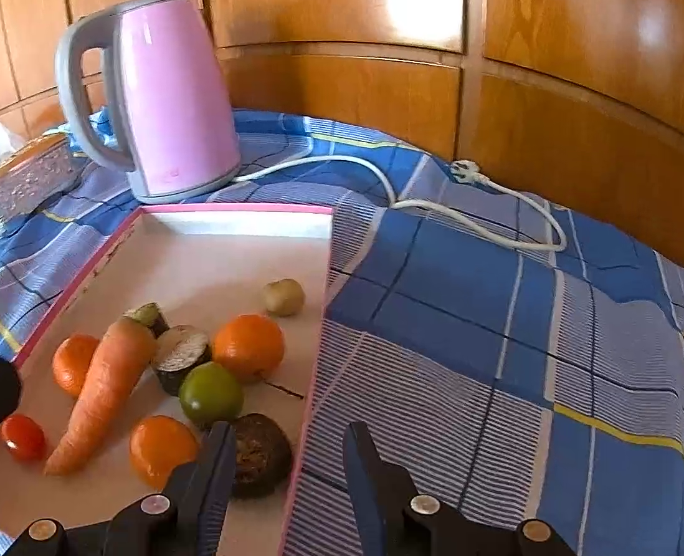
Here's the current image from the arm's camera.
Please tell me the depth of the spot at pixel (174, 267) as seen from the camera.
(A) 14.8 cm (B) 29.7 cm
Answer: (B)
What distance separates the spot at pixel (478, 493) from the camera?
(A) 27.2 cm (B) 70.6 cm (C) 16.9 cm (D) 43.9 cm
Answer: (C)
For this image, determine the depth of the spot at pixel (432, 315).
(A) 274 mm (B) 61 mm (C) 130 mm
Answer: (A)
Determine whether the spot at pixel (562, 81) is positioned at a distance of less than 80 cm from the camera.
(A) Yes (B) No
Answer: (A)
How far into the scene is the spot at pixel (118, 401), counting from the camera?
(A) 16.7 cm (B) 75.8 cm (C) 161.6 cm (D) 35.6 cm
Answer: (A)
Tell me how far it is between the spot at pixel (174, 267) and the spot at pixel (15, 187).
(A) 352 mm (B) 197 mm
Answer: (A)
